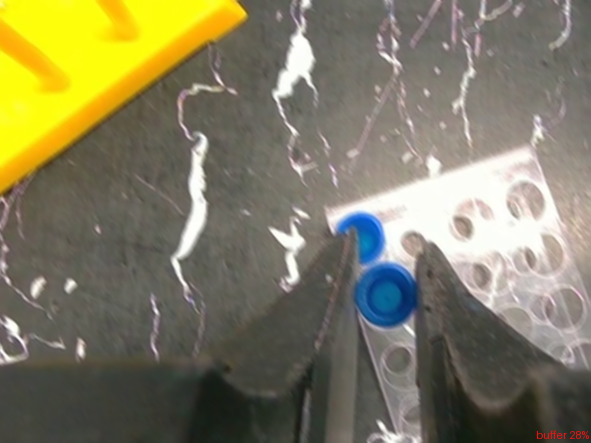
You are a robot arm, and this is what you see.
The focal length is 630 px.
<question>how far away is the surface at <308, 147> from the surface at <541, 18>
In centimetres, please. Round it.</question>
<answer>~11 centimeters.</answer>
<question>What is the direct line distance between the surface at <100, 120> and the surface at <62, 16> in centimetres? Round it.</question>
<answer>~4 centimeters.</answer>
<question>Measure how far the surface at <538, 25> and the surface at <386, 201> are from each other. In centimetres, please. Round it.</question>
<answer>~10 centimeters.</answer>
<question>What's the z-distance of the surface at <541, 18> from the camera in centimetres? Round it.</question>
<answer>~24 centimeters.</answer>
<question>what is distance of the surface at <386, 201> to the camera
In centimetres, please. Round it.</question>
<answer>~23 centimeters.</answer>
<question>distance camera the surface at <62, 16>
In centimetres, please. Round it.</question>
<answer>~25 centimeters.</answer>
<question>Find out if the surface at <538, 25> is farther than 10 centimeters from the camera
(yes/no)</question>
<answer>Yes.</answer>
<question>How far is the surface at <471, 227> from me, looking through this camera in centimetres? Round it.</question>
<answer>~23 centimeters.</answer>
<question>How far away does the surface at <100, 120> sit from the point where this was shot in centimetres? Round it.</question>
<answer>~26 centimeters.</answer>
